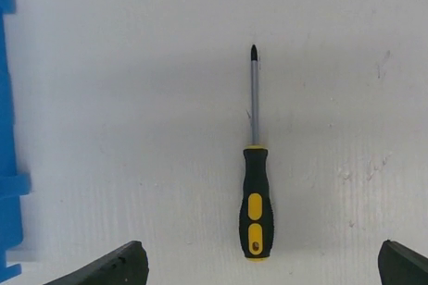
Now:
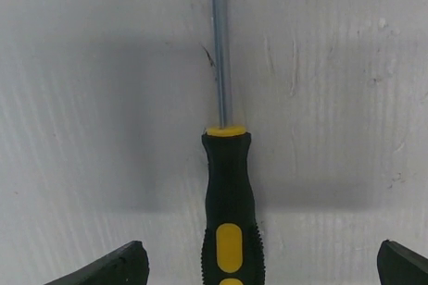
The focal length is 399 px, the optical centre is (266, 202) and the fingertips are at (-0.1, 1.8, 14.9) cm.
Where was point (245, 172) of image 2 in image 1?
[264, 169]
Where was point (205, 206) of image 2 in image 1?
[242, 186]
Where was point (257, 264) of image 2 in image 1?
[269, 220]
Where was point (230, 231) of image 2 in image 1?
[256, 198]
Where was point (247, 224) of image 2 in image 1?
[265, 196]
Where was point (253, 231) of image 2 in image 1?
[268, 201]
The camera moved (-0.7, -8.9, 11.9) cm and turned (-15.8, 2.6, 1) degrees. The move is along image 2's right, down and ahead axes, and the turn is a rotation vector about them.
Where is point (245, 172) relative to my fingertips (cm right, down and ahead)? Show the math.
Same point in image 1: (264, 169)
Lens distortion: small
Without the rotation = (264, 169) rotated by (15.8, -2.6, -1) degrees = (243, 53)
Shift in y = 53 - 172 = -119 px
Pixels from centre = 53 - 202 = -149 px
Depth = (focal length * move down - pixels from centre * move ahead) / shift = (399 * (-8.9) - (-149) * 11.9) / (-119) = (-3551.1 - (-1773.1)) / (-119) = -1778 / (-119) = 14.9 cm
Right of the camera = (x - centre x) * depth / focal length = (245 - 266) * 14.9 / 399 = -0.8 cm
Down from the camera = (y - centre y) * depth / focal length = (172 - 202) * 14.9 / 399 = -1.1 cm
Offset = (right, down, depth) - fingertips = (-0.8, -1.1, 14.9) - (-0.1, 1.8, 14.9) = (-0.7, -2.9, 0.0) cm
Between the fingers? no
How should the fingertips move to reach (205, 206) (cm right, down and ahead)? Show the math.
Same point in image 1: (242, 186)
Lens distortion: small
Without the rotation = (242, 186) rotated by (15.8, -2.6, -1) degrees = (221, 72)
Shift in y = 72 - 206 = -134 px
Pixels from centre = 72 - 202 = -130 px
Depth = (focal length * move down - pixels from centre * move ahead) / shift = (399 * (-8.9) - (-130) * 11.9) / (-134) = (-3551.1 - (-1547)) / (-134) = -2004.1 / (-134) = 15.0 cm
Right of the camera = (x - centre x) * depth / focal length = (205 - 266) * 15.0 / 399 = -2.3 cm
Down from the camera = (y - centre y) * depth / focal length = (206 - 202) * 15.0 / 399 = 0.2 cm
Offset = (right, down, depth) - fingertips = (-2.3, 0.2, 15.0) - (-0.1, 1.8, 14.9) = (-2.2, -1.6, 0.1) cm
Between the fingers? maybe
